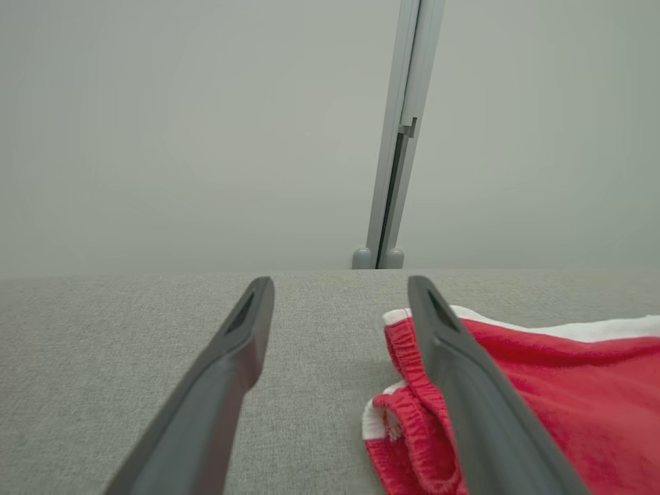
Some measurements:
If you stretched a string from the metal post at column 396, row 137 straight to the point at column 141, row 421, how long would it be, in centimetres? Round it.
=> 59 cm
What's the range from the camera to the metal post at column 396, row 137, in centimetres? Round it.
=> 64 cm
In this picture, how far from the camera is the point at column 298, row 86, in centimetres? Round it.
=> 57 cm
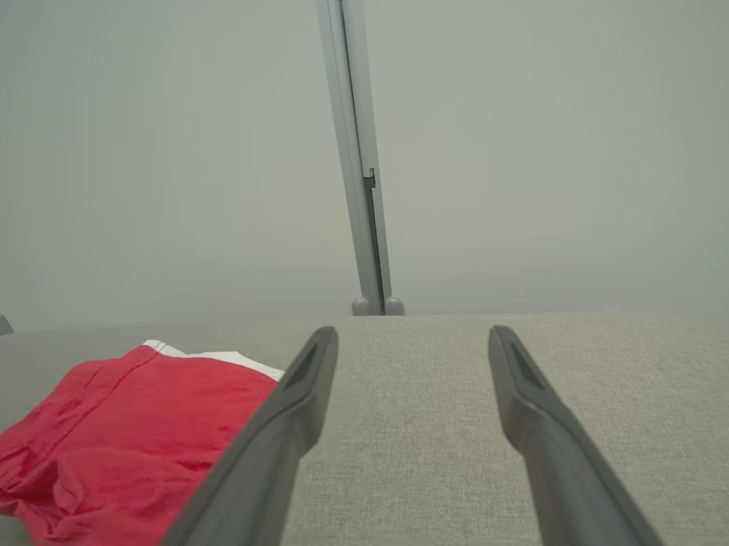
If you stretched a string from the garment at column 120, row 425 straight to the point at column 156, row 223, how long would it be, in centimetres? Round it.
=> 68 cm
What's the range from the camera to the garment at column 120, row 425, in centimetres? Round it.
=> 26 cm
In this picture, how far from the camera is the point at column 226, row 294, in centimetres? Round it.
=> 88 cm
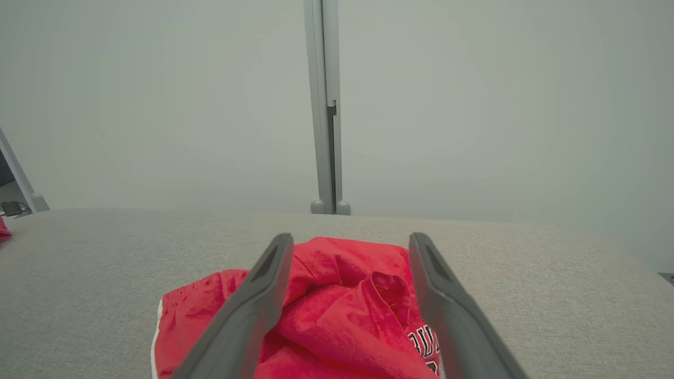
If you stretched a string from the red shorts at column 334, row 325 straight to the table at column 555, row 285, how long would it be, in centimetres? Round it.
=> 27 cm
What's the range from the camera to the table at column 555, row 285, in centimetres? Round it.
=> 30 cm
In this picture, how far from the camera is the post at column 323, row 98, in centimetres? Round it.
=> 71 cm
